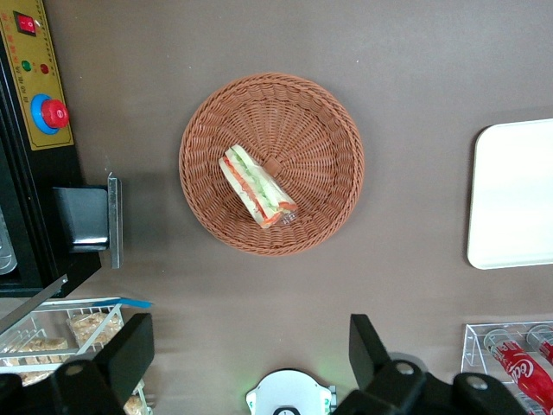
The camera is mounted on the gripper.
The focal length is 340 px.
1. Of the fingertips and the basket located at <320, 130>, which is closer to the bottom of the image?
The fingertips
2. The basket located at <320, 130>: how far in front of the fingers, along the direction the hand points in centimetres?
41.2 centimetres
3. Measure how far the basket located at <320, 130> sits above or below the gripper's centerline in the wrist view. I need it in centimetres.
12.0 centimetres up
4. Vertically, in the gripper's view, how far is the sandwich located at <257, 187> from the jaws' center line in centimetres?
3.2 centimetres up
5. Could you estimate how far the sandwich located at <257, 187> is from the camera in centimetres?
50.9 centimetres
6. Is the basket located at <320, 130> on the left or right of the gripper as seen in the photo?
Right
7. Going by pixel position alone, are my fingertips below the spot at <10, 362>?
No
